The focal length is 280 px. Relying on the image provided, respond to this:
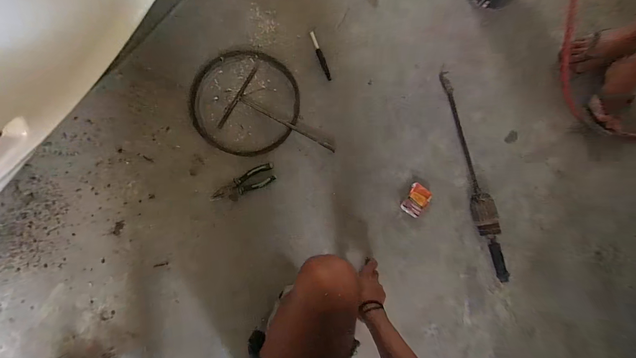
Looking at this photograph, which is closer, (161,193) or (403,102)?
(161,193)

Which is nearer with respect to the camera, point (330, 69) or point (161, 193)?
point (161, 193)

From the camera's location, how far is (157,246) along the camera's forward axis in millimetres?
693

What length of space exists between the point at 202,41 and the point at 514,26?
3.061ft

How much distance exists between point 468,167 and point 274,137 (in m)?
0.54

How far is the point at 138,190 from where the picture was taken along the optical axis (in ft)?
2.31

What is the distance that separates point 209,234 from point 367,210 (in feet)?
1.34

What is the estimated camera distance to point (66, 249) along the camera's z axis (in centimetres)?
68.5

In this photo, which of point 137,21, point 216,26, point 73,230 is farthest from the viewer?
point 216,26

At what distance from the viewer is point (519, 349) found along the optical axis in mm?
727

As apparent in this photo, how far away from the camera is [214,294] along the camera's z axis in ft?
2.28

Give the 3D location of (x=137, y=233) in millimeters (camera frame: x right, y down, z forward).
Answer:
(-444, 135, 695)

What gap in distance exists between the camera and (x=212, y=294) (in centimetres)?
69.4

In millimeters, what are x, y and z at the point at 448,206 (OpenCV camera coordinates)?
(358, 76, 773)

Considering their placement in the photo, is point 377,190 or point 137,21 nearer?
point 137,21

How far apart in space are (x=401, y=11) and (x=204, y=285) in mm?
887

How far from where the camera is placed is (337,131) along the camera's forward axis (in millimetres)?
772

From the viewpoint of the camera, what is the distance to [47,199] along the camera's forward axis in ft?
2.27

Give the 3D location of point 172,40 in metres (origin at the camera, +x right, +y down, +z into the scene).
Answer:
(-0.387, -0.367, 0.750)

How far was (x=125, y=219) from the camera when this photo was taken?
695 mm

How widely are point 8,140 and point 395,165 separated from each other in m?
0.73

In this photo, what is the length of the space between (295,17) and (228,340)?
0.88 metres

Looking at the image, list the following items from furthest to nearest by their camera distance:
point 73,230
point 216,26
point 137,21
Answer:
point 216,26 > point 73,230 > point 137,21
